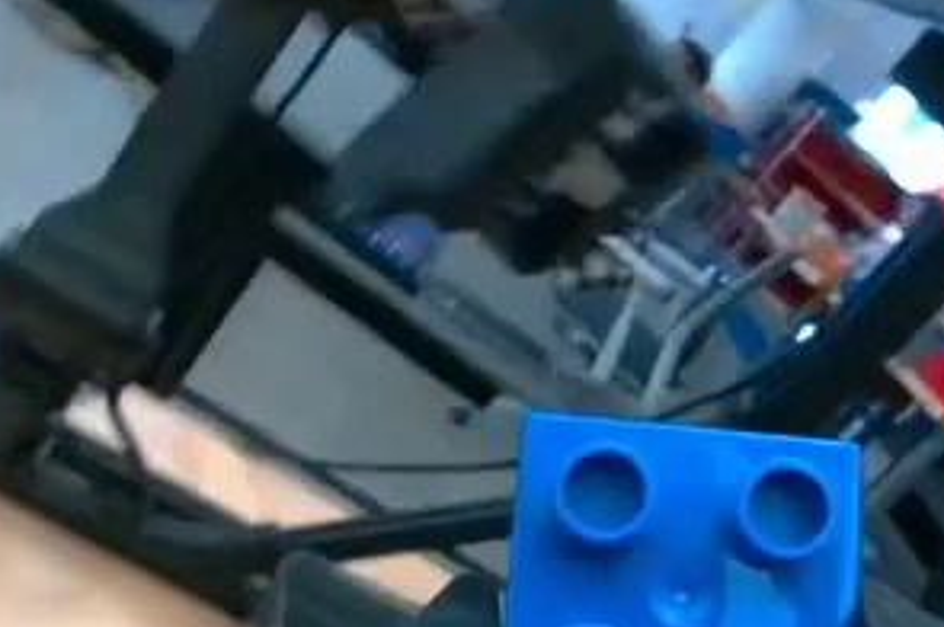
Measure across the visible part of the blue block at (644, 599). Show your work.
True span ~ 3.1 cm
Endpoints: (505, 587), (856, 618)
Span in pixels = sqrt((856 - 505)**2 + (618 - 587)**2) = 352 px
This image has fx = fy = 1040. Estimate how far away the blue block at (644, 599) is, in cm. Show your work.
Depth = focal length * true span / span in pixels = 1040 * 3.1 / 352 = 9.2 cm
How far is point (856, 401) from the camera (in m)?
0.63
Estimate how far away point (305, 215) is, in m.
1.12
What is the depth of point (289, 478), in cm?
78.3
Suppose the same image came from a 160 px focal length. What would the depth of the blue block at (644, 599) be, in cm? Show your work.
Depth = focal length * true span / span in pixels = 160 * 3.1 / 352 = 1.4 cm
